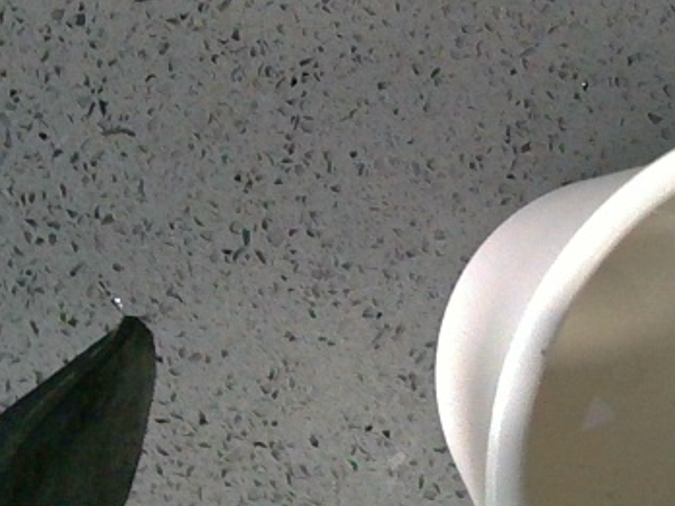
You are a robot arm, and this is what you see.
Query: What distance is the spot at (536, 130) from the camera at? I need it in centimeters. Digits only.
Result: 17.5
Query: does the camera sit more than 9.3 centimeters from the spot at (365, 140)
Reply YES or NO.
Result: YES.
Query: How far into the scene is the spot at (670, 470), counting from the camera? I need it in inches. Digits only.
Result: 6.8
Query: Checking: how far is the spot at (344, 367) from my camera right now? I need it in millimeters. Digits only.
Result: 175
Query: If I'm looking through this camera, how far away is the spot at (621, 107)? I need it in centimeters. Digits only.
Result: 17.5
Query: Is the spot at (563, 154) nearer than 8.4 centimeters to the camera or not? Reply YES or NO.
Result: NO.
